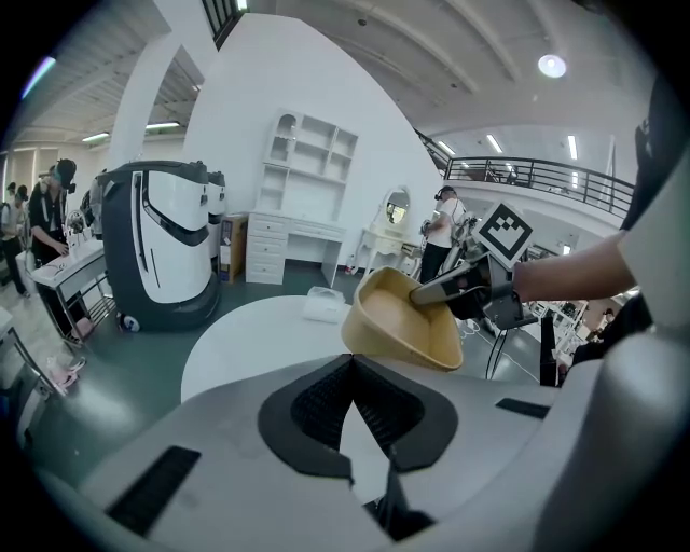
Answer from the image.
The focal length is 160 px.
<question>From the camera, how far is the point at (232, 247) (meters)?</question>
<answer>Approximately 1.36 m</answer>
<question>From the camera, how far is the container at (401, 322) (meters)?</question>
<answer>Approximately 0.22 m</answer>
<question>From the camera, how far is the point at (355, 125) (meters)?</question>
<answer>Approximately 1.71 m</answer>
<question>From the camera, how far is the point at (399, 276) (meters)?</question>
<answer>Approximately 0.26 m</answer>
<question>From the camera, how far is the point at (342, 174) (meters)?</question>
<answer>Approximately 1.93 m</answer>
